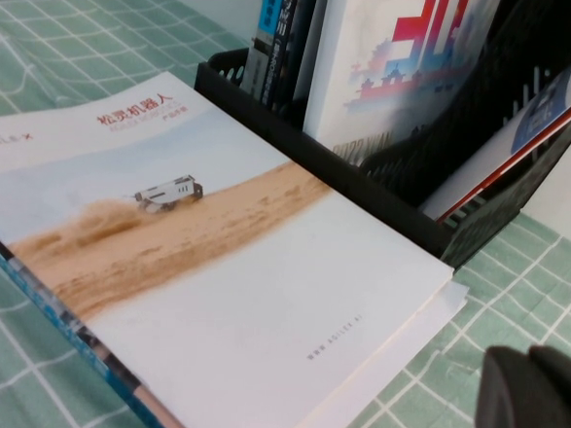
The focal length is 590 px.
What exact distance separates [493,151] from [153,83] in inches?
10.59

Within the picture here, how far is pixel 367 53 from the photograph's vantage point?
0.421 m

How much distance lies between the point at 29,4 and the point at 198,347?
0.524 m

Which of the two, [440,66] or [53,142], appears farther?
[440,66]

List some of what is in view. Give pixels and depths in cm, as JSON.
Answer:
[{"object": "book", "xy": [205, 258], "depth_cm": 34.2}]

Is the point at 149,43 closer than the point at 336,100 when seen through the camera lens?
No

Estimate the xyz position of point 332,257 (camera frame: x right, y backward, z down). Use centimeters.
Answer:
(2.9, -36.8, 2.7)

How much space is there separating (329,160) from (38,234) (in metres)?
0.199

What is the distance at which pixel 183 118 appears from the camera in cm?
43.9

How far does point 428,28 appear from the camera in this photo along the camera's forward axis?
460mm

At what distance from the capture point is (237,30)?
0.739 metres

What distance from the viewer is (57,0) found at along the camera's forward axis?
678 millimetres

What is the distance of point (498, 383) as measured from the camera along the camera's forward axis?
10.1cm

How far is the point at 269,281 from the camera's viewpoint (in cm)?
34.0

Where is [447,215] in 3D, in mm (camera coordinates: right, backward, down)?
(123, -446, 1)

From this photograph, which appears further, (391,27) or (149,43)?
(149,43)

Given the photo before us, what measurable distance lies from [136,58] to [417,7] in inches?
12.46

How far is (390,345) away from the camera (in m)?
0.330
